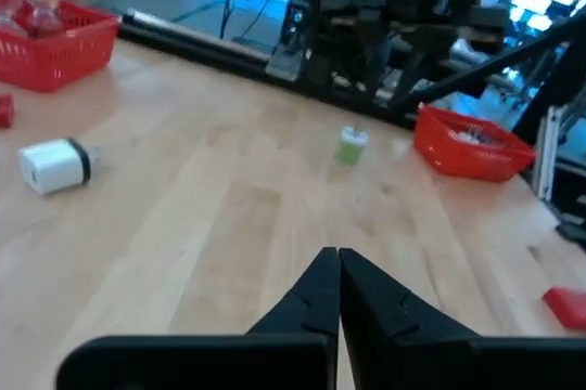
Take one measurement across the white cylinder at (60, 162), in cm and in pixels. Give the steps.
True size ~ 3.5 cm
Opposite edges: (55, 140), (67, 188)
Size in pixels = sqrt((67 - 55)**2 + (188 - 140)**2) = 49 px
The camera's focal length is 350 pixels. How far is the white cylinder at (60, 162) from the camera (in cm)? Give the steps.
Depth = focal length * true size / size in pixels = 350 * 3.5 / 49 = 25.0 cm
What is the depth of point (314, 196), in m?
0.345
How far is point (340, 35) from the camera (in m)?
0.528
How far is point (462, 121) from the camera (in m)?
0.530
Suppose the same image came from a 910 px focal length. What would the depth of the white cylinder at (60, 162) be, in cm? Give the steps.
Depth = focal length * true size / size in pixels = 910 * 3.5 / 49 = 65.0 cm
